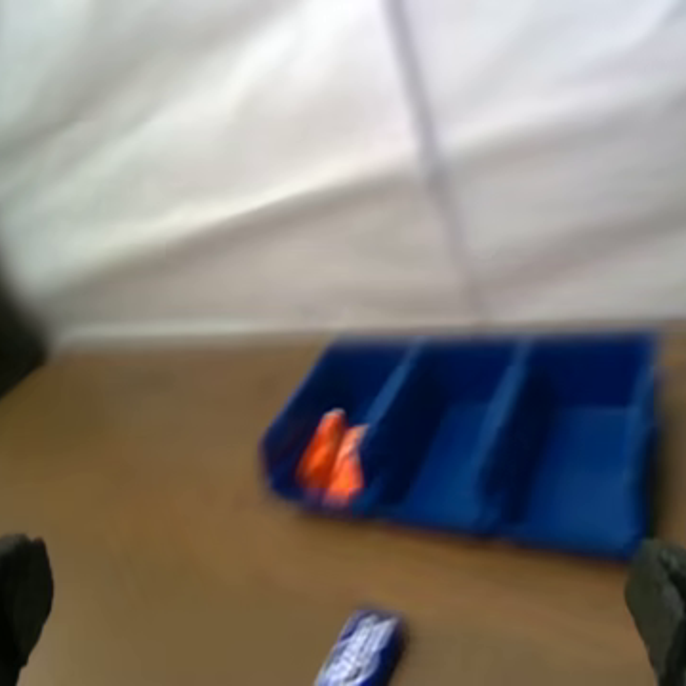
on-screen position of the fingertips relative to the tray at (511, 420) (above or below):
below
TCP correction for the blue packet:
right: 11mm, then down: 286mm
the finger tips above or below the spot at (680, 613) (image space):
above
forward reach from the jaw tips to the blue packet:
188mm
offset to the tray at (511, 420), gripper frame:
right: 114mm, then down: 184mm, then forward: 300mm
